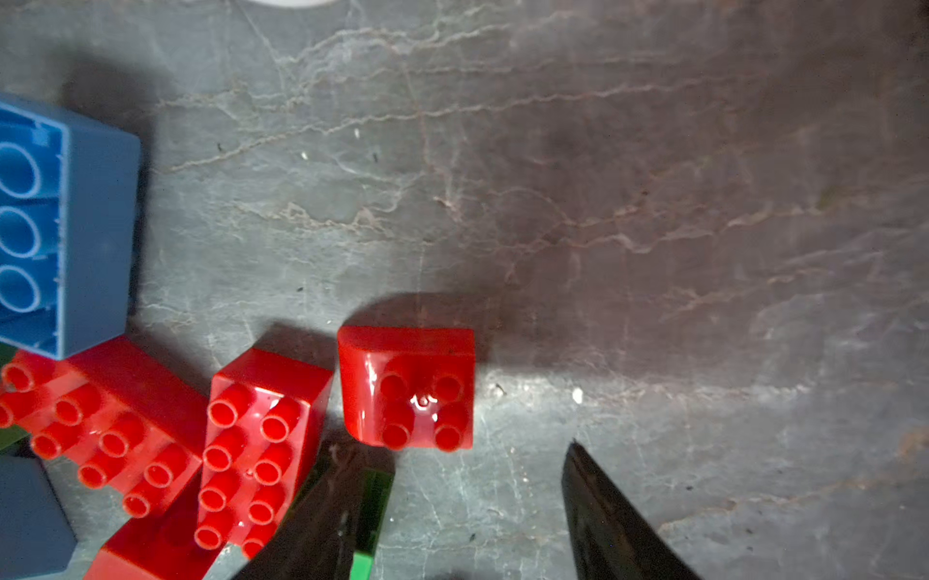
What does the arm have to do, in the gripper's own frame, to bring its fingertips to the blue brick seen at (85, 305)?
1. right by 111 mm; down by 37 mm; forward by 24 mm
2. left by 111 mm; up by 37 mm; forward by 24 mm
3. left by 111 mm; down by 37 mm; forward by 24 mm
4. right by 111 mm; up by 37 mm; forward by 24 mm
2

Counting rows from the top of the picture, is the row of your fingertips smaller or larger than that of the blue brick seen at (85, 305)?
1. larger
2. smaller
1

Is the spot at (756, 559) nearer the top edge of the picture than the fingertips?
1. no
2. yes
1

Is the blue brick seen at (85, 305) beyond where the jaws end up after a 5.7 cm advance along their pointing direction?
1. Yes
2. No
2

